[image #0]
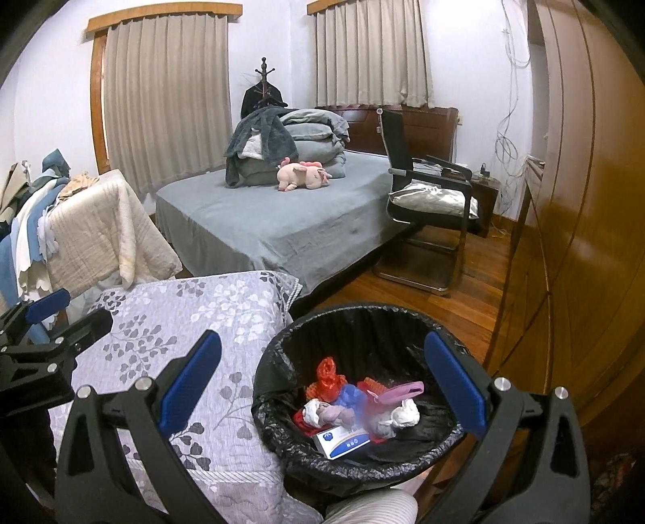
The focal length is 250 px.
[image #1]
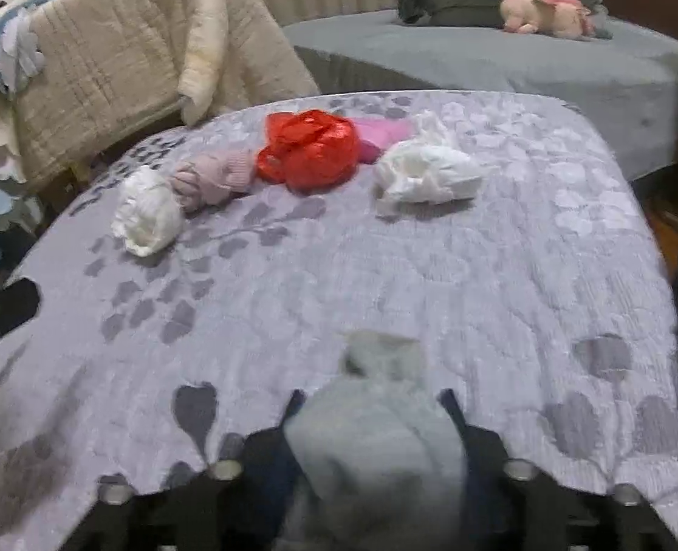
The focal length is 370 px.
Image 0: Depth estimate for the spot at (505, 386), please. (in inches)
2.4 inches
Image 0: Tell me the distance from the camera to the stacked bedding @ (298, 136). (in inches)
56.5 inches
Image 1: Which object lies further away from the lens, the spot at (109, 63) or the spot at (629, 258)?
The spot at (109, 63)
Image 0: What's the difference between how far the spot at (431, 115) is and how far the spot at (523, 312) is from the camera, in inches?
51.2 inches
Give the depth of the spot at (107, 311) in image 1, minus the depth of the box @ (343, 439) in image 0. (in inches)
-5.5 inches
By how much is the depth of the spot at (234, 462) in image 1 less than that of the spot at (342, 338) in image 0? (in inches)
15.3 inches
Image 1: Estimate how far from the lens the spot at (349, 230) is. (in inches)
8.0 inches
